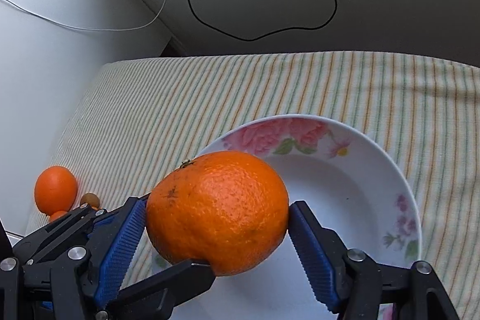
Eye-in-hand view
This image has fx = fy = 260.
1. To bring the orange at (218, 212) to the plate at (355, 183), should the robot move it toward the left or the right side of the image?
right
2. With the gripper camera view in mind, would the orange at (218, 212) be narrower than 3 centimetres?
no
